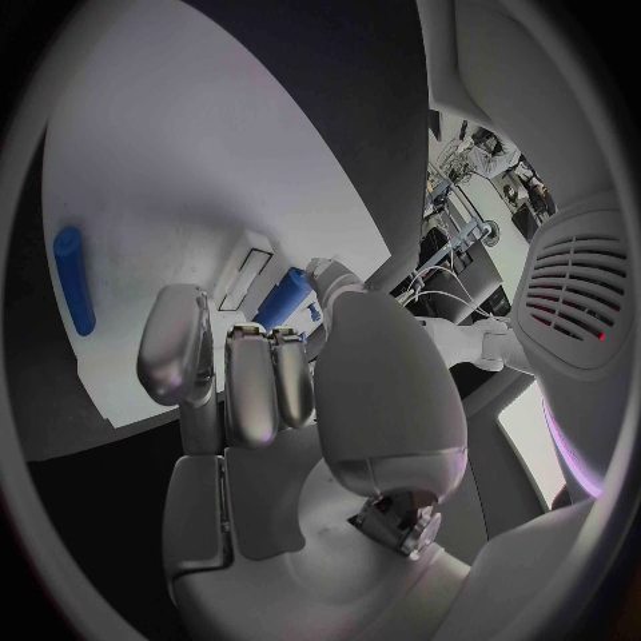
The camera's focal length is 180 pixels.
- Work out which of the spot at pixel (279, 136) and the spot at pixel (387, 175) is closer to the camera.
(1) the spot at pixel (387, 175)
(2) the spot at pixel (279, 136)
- 2
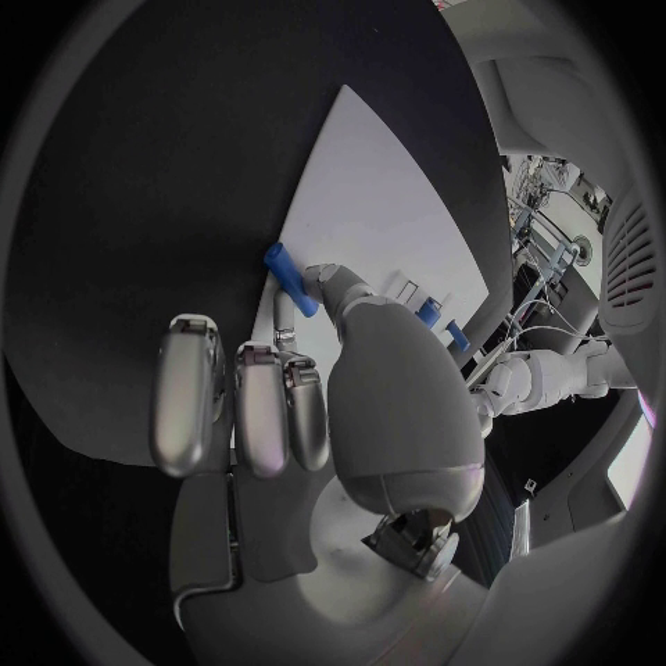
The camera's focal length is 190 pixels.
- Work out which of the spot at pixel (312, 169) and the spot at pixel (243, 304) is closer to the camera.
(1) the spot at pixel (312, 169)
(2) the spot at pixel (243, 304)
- 1
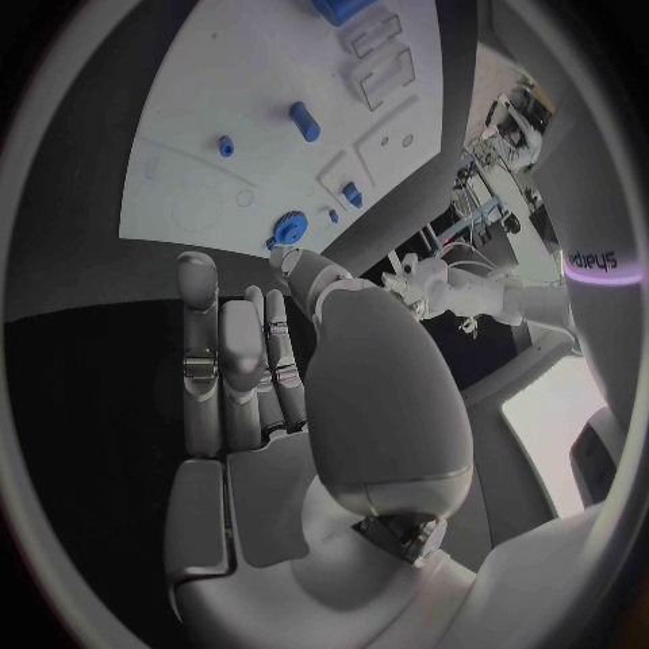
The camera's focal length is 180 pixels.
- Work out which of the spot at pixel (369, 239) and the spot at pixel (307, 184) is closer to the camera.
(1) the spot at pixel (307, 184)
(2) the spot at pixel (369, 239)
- 1
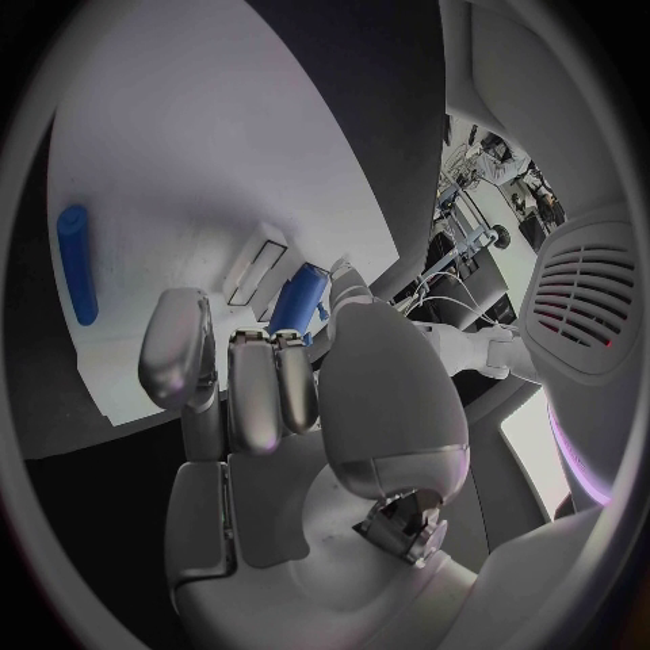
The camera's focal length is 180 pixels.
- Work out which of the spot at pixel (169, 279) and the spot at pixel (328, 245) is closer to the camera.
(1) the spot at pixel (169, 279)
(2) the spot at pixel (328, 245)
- 1
